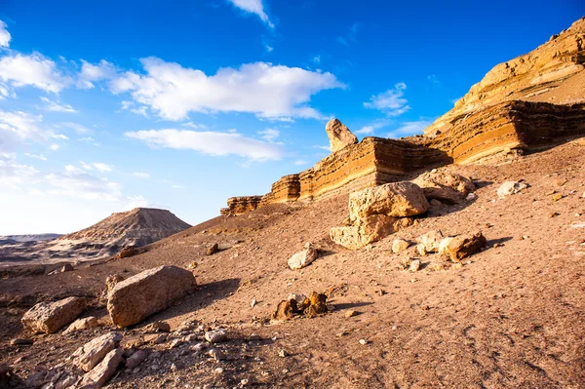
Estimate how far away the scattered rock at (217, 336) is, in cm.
484.8
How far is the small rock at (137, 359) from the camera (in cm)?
446.5
